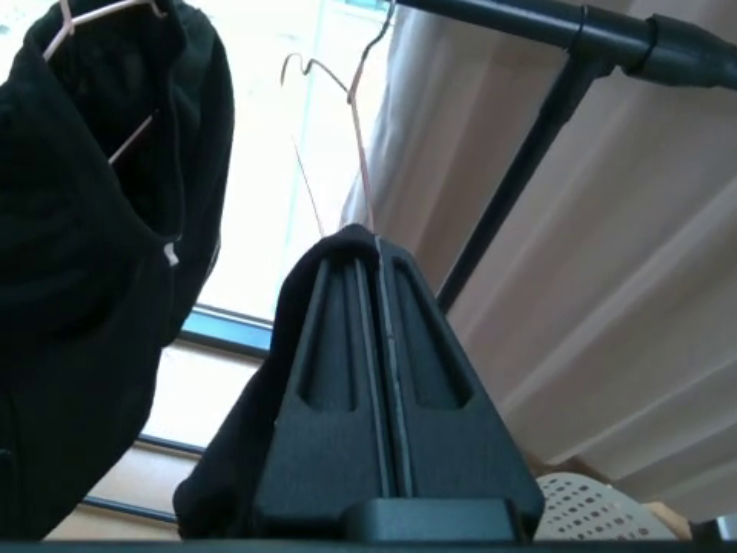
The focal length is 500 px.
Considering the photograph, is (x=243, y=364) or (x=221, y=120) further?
(x=243, y=364)

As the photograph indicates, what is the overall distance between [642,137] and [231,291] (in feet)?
3.31

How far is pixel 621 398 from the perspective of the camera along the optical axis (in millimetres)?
880

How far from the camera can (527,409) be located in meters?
1.07

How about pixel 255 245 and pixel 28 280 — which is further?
pixel 255 245

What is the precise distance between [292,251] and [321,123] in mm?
358

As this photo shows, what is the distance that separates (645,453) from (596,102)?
2.431ft

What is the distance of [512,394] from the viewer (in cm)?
90.8

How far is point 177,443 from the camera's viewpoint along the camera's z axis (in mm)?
1211

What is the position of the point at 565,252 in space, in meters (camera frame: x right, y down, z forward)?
(0.278, -0.034, 0.725)

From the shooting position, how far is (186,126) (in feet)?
1.45

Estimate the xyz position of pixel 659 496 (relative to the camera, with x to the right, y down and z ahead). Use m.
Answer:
(0.698, 0.531, 1.238)

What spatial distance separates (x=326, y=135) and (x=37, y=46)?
0.58 m

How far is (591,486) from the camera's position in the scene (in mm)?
1112

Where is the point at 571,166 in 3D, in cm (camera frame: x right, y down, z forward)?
(25.8, -14.0, 65.0)

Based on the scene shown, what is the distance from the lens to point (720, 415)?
86.2cm

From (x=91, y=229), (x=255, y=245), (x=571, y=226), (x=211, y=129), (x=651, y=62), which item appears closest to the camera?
(x=651, y=62)

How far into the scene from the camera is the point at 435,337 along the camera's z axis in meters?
0.10

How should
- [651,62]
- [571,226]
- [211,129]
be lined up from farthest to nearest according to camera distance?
[571,226], [211,129], [651,62]

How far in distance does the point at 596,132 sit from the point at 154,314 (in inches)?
21.79

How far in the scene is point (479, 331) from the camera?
2.943 feet

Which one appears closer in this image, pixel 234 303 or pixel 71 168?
pixel 71 168

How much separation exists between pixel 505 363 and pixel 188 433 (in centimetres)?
82.6
